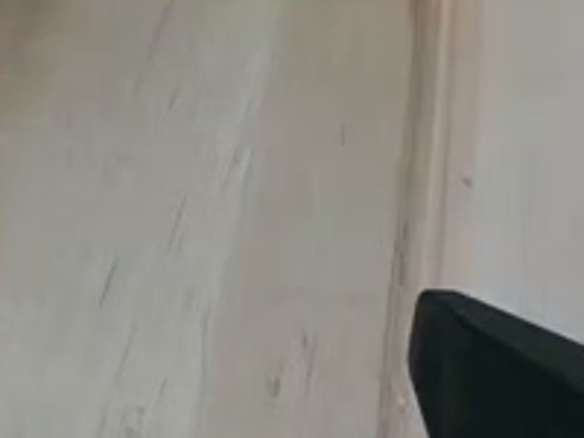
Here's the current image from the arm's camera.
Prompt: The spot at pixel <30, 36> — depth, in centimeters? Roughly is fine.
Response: 21 centimeters.

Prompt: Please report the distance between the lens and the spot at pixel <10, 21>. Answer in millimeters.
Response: 217 millimeters.

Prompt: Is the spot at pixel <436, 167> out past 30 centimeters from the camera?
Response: No.

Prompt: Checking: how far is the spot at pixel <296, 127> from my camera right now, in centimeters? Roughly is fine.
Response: 21 centimeters.

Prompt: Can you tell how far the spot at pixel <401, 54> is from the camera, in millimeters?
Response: 217 millimeters.

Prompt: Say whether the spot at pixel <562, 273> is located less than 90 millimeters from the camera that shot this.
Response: No.

